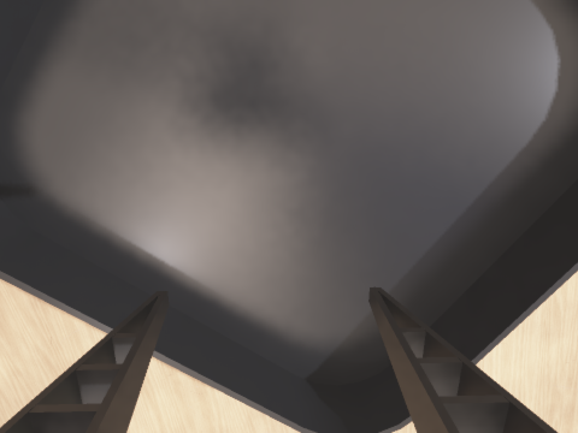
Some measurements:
Prompt: Quick one: depth of the tray located at (294, 173)?
Response: Roughly 230 mm.

Prompt: the depth at the surface at (10, 76)?
Response: The camera is 201 mm from the surface at (10, 76).

Prompt: farther from camera: the surface at (10, 153) or the surface at (177, 291)?
Response: The surface at (177, 291) is the more distant one.

Prompt: How far does the surface at (125, 40) lie from the point of view of this shot?
Response: Roughly 200 mm from the viewpoint.

Prompt: What is the distance between the camera and the surface at (547, 199)?
Response: 248 mm from the camera.

Prompt: Work out how far the surface at (220, 389) is from the camera's viewpoint.
Response: That's 229 mm.

Prompt: Distance of the surface at (92, 256) from the lens?
Response: I'd estimate 239 mm.

